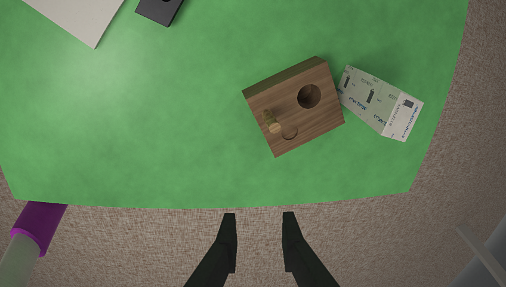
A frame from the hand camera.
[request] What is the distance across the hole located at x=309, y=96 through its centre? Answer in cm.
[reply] 3
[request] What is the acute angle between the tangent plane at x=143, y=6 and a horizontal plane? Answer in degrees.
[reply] 0
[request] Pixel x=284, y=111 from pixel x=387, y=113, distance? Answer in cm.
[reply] 12
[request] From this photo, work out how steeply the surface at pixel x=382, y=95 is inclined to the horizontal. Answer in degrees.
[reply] 90
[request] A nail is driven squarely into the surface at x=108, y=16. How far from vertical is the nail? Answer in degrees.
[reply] 1
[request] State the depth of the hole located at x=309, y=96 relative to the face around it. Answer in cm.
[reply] 3
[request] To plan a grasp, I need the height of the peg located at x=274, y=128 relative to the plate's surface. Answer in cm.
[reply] 4
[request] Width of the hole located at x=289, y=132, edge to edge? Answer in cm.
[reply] 2
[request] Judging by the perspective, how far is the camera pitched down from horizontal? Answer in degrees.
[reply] 59
